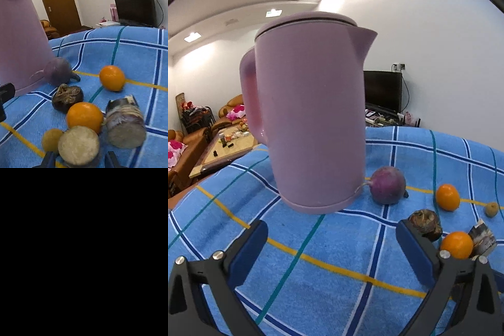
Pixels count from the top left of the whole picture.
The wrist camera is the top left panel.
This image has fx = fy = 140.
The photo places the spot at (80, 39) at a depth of 0.31 m.
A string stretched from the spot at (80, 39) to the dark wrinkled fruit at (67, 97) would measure 0.18 m.
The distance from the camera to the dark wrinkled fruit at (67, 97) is 0.17 m.
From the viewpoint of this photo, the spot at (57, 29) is 4.11 m away.
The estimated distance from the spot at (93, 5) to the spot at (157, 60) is 3.27 m.
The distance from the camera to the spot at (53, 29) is 3.19 m.
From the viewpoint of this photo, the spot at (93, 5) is 2.92 m away.
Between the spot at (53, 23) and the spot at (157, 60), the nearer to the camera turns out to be the spot at (157, 60).
